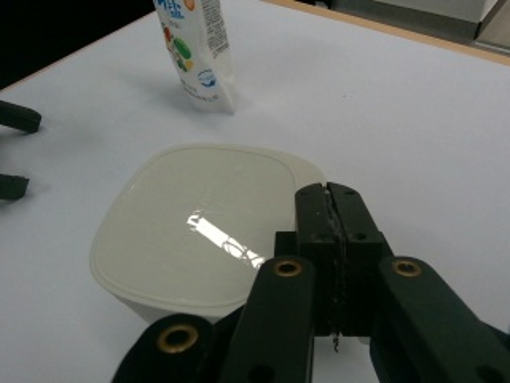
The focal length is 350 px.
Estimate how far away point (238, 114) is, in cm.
34.8
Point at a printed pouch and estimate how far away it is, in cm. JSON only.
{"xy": [192, 21], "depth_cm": 27.8}
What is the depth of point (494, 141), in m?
0.293
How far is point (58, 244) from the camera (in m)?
0.270
